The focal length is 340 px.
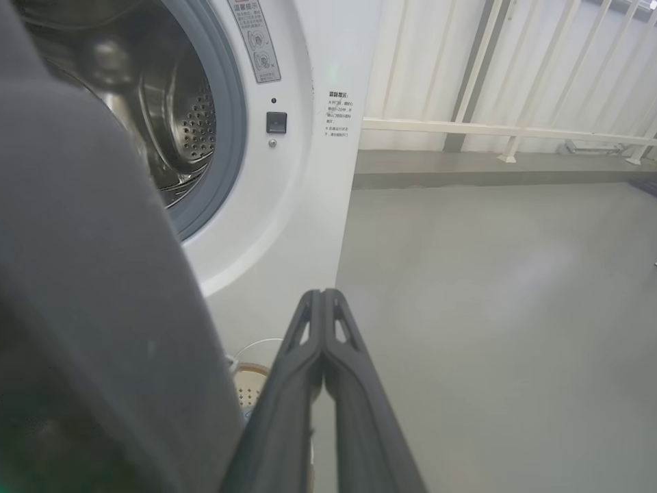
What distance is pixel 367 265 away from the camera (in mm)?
909

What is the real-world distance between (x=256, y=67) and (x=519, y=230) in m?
1.141

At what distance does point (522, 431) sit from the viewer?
0.575 metres

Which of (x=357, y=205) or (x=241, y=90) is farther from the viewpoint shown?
(x=357, y=205)

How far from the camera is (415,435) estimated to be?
1.794 ft

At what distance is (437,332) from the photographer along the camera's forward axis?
737mm

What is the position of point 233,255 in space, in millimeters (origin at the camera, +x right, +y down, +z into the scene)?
(-115, 11, 416)

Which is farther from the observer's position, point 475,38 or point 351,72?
point 475,38

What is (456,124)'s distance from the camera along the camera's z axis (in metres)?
1.420

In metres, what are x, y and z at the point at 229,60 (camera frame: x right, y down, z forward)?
(-0.088, -0.167, 0.297)

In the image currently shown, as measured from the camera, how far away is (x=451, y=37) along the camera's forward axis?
3.906ft

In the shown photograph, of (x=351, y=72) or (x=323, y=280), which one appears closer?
(x=351, y=72)

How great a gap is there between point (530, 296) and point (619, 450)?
389mm

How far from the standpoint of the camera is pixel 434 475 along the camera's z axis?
49.9 cm

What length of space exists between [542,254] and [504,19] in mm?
868

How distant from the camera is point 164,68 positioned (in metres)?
0.540

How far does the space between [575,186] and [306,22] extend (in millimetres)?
1788

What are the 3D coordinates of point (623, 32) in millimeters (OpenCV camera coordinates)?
(1257, -913, 1334)

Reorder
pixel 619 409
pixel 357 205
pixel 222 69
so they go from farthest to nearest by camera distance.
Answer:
pixel 357 205, pixel 619 409, pixel 222 69

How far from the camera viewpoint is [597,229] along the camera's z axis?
1252 mm

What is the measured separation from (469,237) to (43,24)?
111.3cm

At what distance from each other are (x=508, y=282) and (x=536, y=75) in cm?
99.6

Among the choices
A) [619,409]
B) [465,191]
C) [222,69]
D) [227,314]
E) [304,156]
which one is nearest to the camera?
[222,69]
